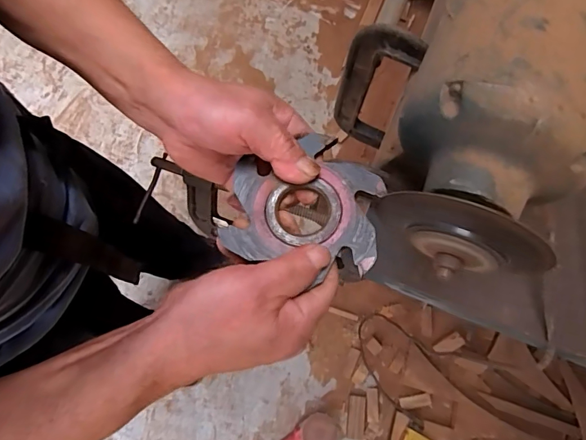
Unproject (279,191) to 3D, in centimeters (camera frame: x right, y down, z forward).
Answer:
(-0.9, -2.0, 29.7)

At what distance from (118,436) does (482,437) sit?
3.157 ft

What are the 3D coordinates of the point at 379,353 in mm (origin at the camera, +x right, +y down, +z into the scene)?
(245, 374, 1199)

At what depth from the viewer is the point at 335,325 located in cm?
124.5

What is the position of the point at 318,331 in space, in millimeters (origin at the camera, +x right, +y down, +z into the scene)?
(79, 325, 1254)

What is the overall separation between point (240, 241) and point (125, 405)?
115 mm

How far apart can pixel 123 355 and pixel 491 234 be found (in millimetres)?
226

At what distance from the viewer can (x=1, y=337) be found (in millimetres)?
414

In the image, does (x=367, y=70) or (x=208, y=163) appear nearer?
(x=208, y=163)

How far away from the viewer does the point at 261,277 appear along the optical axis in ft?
0.829

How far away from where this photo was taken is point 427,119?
0.286m

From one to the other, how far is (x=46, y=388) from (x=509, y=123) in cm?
31.7

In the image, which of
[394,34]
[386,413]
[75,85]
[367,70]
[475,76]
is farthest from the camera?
[75,85]

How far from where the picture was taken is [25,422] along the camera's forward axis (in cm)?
24.9

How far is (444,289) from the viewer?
0.418 m

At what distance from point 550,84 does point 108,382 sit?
305 millimetres

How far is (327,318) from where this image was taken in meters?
1.254

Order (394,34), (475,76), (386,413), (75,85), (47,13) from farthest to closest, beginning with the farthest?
(75,85) > (386,413) > (394,34) > (47,13) > (475,76)

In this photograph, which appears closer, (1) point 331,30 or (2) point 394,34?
(2) point 394,34

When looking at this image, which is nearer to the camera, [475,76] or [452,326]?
[475,76]

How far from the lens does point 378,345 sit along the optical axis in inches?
47.50

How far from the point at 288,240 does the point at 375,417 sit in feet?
3.457

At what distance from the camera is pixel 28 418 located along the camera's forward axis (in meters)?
0.249
